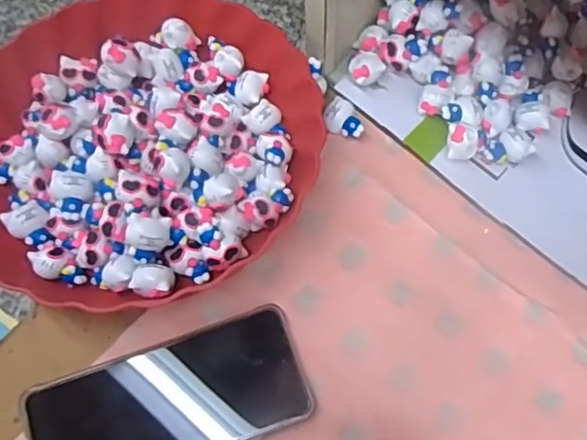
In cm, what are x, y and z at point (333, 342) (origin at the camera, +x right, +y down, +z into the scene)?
(2.7, 8.1, 39.4)

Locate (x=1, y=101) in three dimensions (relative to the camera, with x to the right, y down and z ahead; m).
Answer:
(-0.200, -0.081, 0.453)

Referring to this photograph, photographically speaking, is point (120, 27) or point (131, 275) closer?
point (131, 275)

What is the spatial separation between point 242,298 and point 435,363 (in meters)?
0.136

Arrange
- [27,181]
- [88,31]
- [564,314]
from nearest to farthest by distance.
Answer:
[564,314] → [27,181] → [88,31]

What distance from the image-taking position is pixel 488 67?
417 mm

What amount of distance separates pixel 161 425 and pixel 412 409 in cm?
15.8

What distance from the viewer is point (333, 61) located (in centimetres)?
46.4

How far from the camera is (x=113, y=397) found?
385 millimetres

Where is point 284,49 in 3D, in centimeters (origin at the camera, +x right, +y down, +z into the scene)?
(-0.5, -12.1, 44.2)

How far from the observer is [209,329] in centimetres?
40.2

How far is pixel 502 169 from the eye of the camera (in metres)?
0.427

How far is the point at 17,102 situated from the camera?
0.459m

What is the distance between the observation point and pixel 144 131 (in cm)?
42.5

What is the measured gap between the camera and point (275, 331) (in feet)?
1.295

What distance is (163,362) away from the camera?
0.392 meters

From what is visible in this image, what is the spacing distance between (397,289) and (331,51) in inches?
7.20

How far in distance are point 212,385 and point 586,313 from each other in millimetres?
255

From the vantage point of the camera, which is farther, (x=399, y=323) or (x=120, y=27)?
(x=120, y=27)

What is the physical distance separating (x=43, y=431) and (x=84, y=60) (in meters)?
0.265

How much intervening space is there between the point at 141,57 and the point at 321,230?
0.188 meters

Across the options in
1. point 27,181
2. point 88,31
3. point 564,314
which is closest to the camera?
point 564,314
